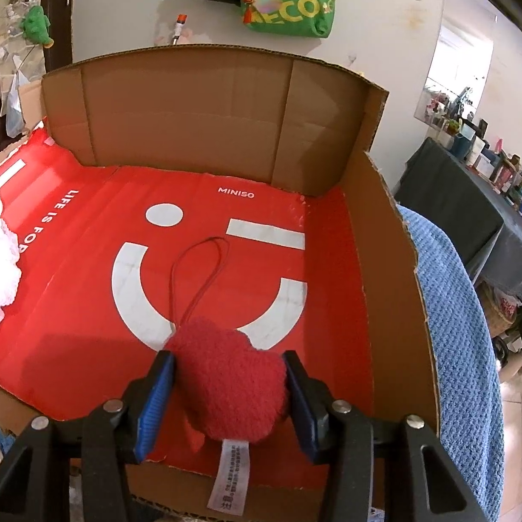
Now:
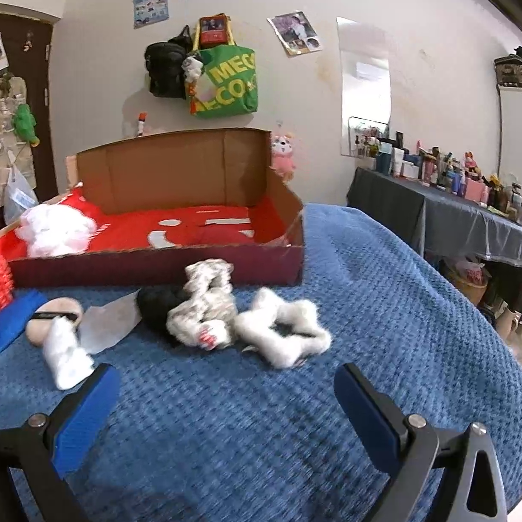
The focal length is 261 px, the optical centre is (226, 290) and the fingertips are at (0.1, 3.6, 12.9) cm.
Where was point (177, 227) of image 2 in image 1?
[174, 233]
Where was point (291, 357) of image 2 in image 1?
out of view
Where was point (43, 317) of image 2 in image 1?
out of view
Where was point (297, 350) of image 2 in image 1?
out of view
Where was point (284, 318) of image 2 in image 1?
out of view
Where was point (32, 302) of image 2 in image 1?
out of view
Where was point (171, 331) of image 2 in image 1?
out of view
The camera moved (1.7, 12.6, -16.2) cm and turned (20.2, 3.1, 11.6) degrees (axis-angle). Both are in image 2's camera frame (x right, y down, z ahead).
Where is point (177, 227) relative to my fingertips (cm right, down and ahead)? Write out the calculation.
Same point in image 1: (174, 233)
Lens distortion: small
Corrected for the turn = (174, 233) rotated by (-20.2, -3.1, -11.6) degrees = (158, 339)
Parallax in y = 339 - 227 = 112 px
Pixels from centre = 339 - 290 = 49 px
Depth = (focal length × move down - pixels from centre × move ahead) / parallax = (261 × 12.6 - 49 × (-16.2)) / 112 = (3288.6 - (-793.8)) / 112 = 4082.4 / 112 = 36.5 cm
Right of the camera ≈ -6.9 cm
Down from the camera ≈ -9.1 cm
From the fingertips = (right, down, depth) - fingertips = (-6.9, -9.1, 36.5) - (0.1, 3.6, 12.9) = (-7.0, -12.7, 23.6) cm
Between the fingers? no
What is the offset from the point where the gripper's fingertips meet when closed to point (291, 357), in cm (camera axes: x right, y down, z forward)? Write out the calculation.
Same point in image 1: out of view, so can't triangulate
Depth by eye ≈ 14.3 cm
Right of the camera ≈ 3.8 cm
Down from the camera ≈ 3.8 cm
From the fingertips = (right, down, depth) - fingertips = (3.8, 3.8, 14.3) - (0.1, 3.6, 12.9) = (3.7, 0.2, 1.4) cm
Between the fingers? maybe
